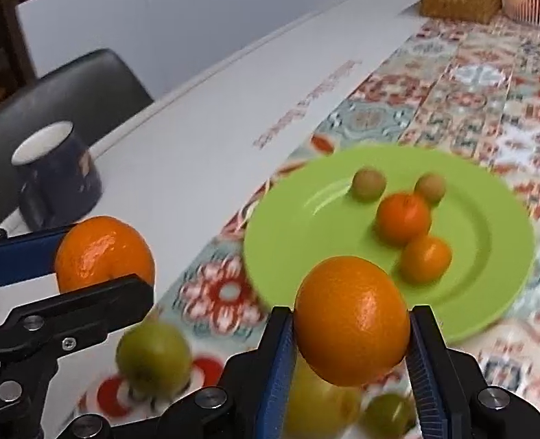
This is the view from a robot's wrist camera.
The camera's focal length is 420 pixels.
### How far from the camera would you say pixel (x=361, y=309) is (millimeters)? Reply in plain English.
Measured from the camera, pixel (x=361, y=309) is 101 mm away.

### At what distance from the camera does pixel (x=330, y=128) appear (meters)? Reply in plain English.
The distance between the lens and pixel (x=330, y=128) is 0.471 m.

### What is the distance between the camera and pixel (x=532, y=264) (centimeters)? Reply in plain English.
In this image, the depth of pixel (x=532, y=264) is roughly 24.3 cm.

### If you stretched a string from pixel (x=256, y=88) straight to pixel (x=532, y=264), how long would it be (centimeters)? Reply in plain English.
A string stretched from pixel (x=256, y=88) to pixel (x=532, y=264) would measure 46.2 cm.

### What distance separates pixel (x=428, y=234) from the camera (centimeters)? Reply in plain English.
From the viewpoint of this photo, pixel (x=428, y=234) is 31.0 cm away.

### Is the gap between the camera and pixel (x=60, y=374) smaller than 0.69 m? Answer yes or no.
yes

